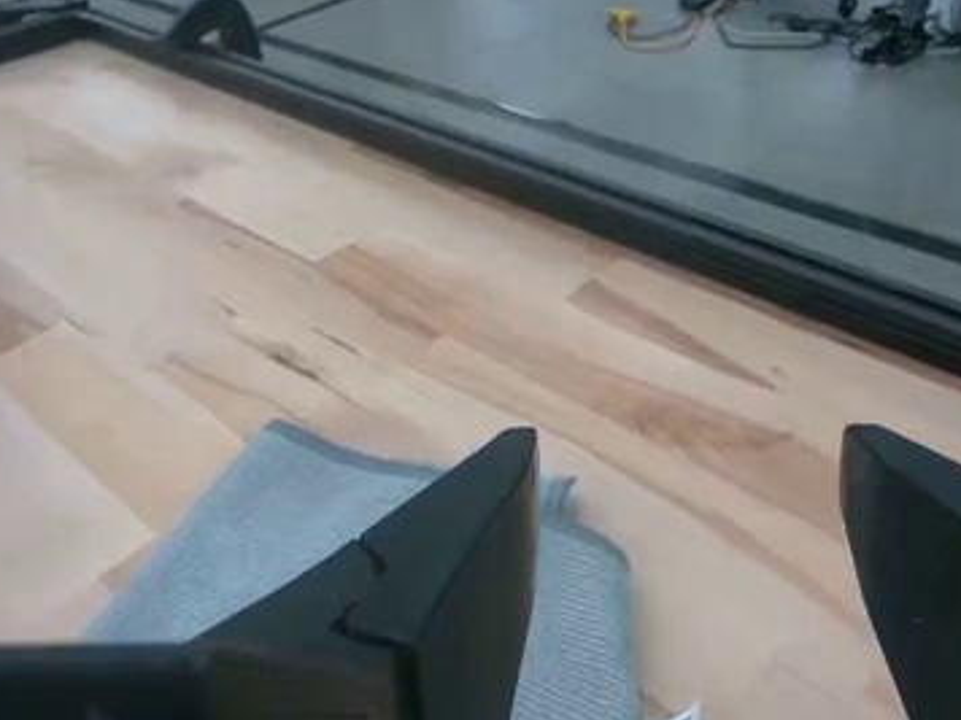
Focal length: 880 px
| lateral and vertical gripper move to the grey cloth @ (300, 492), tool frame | 0.11 m left; 0.10 m down |
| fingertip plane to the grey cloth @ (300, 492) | 0.15 m |
